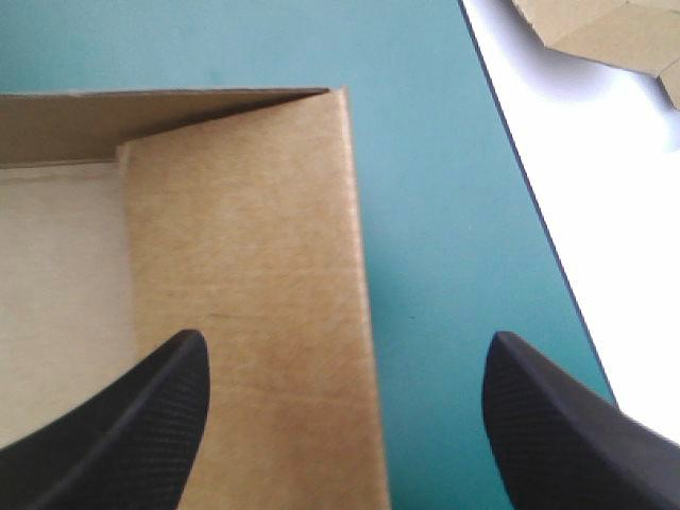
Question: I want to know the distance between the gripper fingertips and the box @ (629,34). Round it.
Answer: 30 centimeters

